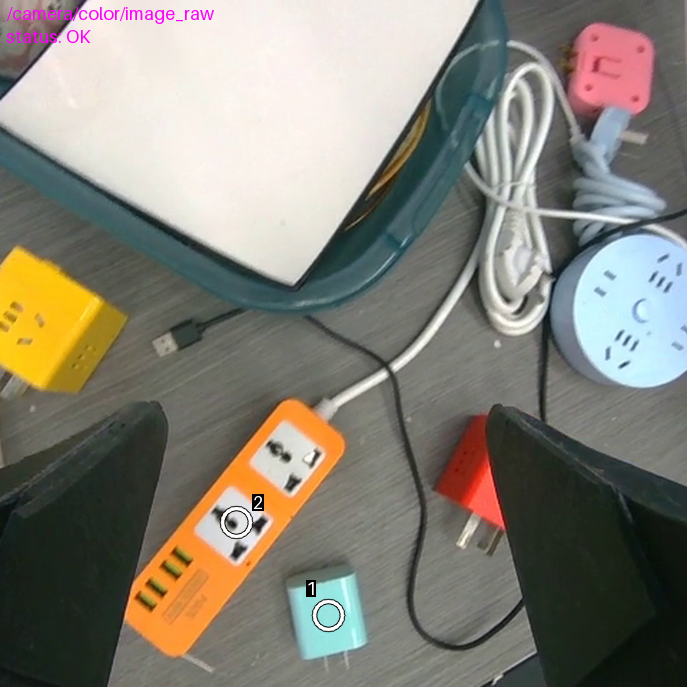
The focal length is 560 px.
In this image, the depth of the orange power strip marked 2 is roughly 32.4 cm.
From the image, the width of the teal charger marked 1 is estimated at 4.1 cm.
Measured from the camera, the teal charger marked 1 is 32.7 cm away.
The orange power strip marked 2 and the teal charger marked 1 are 7.6 cm apart.
